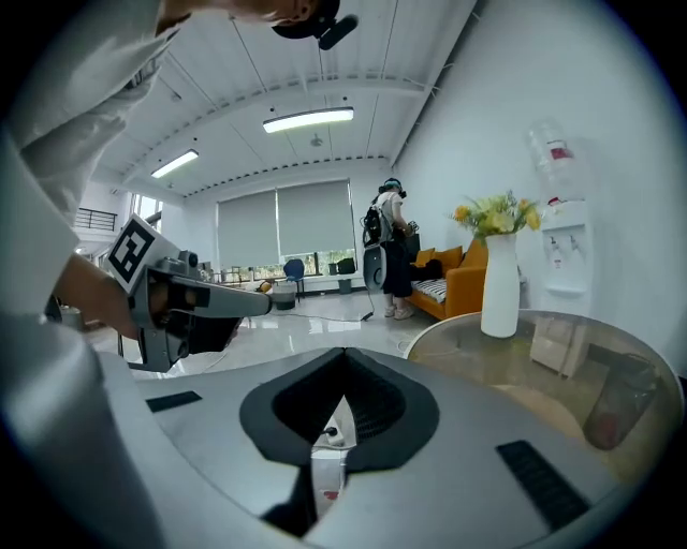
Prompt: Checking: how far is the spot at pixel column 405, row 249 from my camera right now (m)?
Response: 1.508

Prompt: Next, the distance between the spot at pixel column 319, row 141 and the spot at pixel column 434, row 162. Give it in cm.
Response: 170.4

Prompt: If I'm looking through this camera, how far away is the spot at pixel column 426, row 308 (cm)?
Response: 131.2

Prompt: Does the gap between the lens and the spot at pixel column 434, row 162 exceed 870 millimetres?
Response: Yes.

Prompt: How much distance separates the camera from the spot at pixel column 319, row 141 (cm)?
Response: 209.4

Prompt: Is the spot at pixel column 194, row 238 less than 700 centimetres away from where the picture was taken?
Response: Yes.

